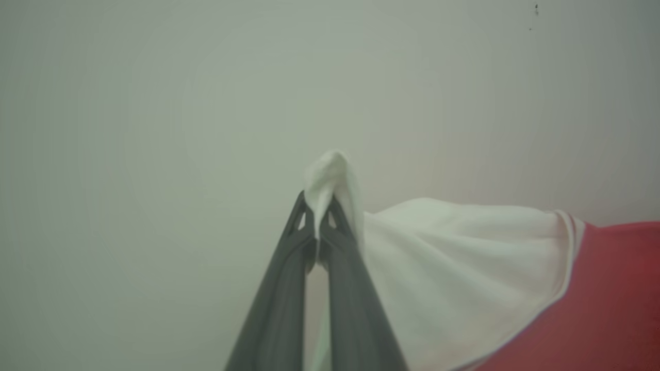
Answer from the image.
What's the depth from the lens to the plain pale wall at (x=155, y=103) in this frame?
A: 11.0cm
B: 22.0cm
B
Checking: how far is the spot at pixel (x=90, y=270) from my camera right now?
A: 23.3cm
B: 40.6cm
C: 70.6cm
A
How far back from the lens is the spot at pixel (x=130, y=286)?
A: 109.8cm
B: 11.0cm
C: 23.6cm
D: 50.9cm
C
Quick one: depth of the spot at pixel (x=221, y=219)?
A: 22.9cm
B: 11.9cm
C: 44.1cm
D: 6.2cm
A
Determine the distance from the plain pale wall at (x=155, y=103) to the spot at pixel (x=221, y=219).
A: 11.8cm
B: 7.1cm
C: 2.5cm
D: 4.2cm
A
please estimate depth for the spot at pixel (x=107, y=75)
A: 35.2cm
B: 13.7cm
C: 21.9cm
C
